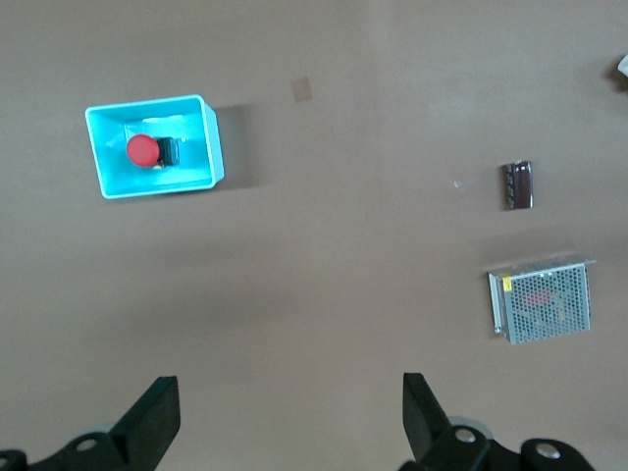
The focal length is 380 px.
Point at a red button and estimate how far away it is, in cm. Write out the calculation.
Position in the image: (142, 149)
Opposite edges: (143, 134), (143, 166)
Size in the image = 166 - 134 = 32 px
True size ≈ 3.7 cm
Depth = focal length · true size / size in the image = 380 · 3.7 / 32 = 43.9 cm
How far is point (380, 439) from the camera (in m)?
0.601
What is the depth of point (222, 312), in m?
0.565
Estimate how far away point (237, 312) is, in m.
0.564
